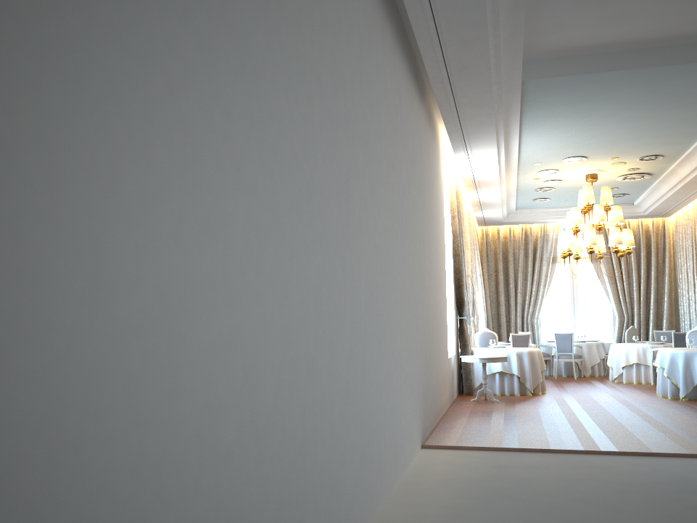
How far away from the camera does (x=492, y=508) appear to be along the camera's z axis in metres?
4.76

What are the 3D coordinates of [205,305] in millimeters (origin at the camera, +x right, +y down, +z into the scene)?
(-484, 147, 2176)

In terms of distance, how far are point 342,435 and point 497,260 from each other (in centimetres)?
1479

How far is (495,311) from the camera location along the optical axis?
1810cm

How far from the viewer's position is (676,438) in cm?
729

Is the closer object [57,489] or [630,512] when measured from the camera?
[57,489]

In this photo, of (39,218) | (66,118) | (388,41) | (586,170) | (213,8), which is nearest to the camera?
(39,218)

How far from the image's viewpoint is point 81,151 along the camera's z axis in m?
1.57

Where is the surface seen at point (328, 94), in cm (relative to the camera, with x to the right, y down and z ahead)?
(-12, -99, 383)

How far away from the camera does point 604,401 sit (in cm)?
1078

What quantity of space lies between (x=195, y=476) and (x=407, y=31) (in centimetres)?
614

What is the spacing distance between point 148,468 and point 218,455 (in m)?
0.45

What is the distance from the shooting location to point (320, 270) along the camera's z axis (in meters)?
3.53

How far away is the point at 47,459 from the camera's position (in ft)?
4.63

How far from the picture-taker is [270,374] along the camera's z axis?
9.00 ft

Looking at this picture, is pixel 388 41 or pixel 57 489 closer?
pixel 57 489

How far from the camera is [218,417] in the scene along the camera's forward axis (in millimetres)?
2243

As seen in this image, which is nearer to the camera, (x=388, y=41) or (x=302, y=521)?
(x=302, y=521)

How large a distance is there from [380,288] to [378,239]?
389 millimetres

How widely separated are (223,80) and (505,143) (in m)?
8.68

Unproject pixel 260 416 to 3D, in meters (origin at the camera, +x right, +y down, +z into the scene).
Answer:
(-0.36, 0.63, 2.61)

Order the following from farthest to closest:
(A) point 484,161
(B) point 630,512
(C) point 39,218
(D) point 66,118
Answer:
(A) point 484,161 → (B) point 630,512 → (D) point 66,118 → (C) point 39,218

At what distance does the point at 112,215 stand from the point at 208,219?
0.56 metres
